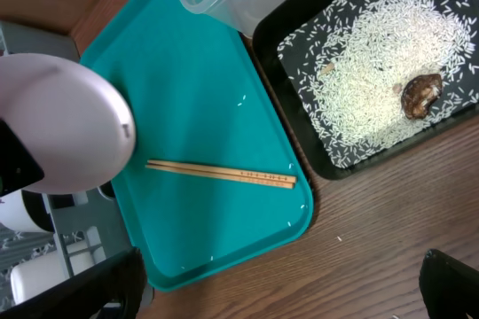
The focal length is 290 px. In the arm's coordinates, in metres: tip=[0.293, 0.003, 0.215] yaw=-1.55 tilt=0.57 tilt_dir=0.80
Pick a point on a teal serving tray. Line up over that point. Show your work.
Teal serving tray: at (204, 222)
Going straight down, the gripper lands at: (371, 186)
Error right in the image ~ -0.217 m
Error up in the image ~ -0.063 m
Image right, in the arm's axes = (cos(yaw), sin(yaw)) = (cos(-1.55), sin(-1.55)) = (0.021, -1.000)
Image up, in the arm's axes = (-sin(yaw), cos(yaw)) = (1.000, 0.021)
Move = error right * image right + error up * image up = -0.217 * (0.021, -1.000) + (-0.063) * (1.000, 0.021) = (-0.068, 0.216) m
Target = tip + move = (0.293, 0.003) + (-0.068, 0.216) = (0.225, 0.219) m
Distance to move = sqrt((-0.068)**2 + 0.216**2) = 0.226 m
Lined up already (within 0.02 m)? 0.226 >= 0.02, so no
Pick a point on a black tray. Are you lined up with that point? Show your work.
Black tray: at (294, 14)
Going straight down, the gripper lands at: (371, 186)
Error right in the image ~ -0.079 m
Error up in the image ~ 0.184 m
Image right, in the arm's axes = (cos(yaw), sin(yaw)) = (cos(-1.55), sin(-1.55)) = (0.021, -1.000)
Image up, in the arm's axes = (-sin(yaw), cos(yaw)) = (1.000, 0.021)
Move = error right * image right + error up * image up = -0.079 * (0.021, -1.000) + 0.184 * (1.000, 0.021) = (0.182, 0.083) m
Target = tip + move = (0.293, 0.003) + (0.182, 0.083) = (0.475, 0.086) m
Distance to move = sqrt(0.182**2 + 0.083**2) = 0.200 m
Lined up (within 0.02 m)? 0.200 >= 0.02, so no
